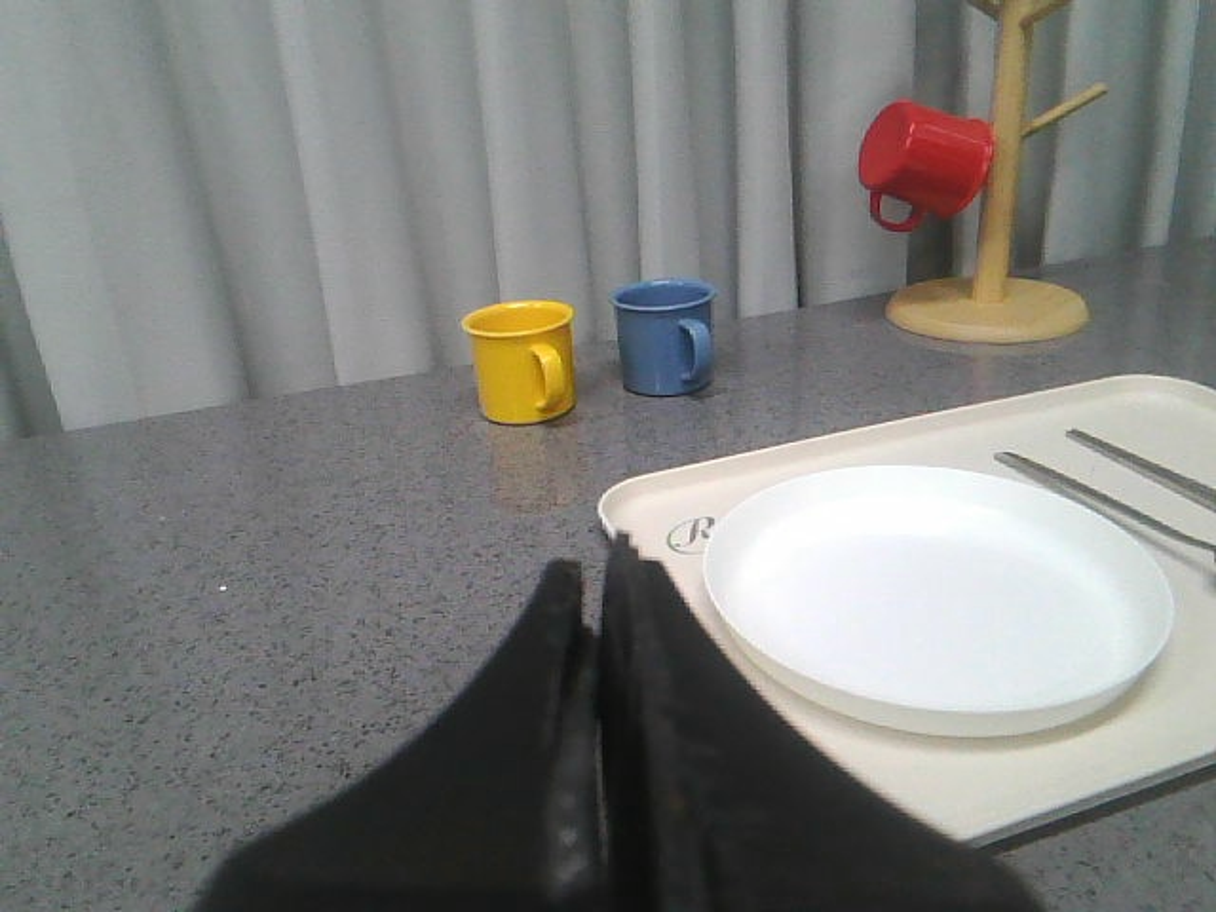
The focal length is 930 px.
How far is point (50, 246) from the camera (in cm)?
65.1
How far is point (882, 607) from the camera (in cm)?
40.0
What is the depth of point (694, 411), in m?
0.63
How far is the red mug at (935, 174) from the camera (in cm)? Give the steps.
Real span ≈ 9.6 cm
Edges: (859, 154), (981, 187)
Span in the image = sqrt((981 - 859)^2 + (187 - 154)^2) = 126 px
Distance from the camera = focal length * real span / span in the image = 930 * 9.6 / 126 = 70.9 cm
